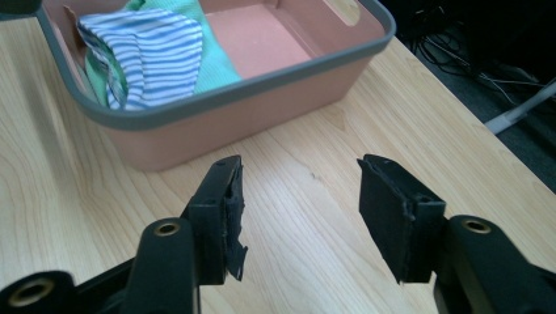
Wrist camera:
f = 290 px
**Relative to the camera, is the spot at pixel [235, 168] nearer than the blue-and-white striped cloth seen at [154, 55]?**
yes

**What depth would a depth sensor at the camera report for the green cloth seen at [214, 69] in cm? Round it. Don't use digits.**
twenty-seven centimetres

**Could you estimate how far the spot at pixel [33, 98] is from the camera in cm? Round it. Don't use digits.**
twenty-five centimetres

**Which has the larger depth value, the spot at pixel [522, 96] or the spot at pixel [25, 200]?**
the spot at pixel [522, 96]

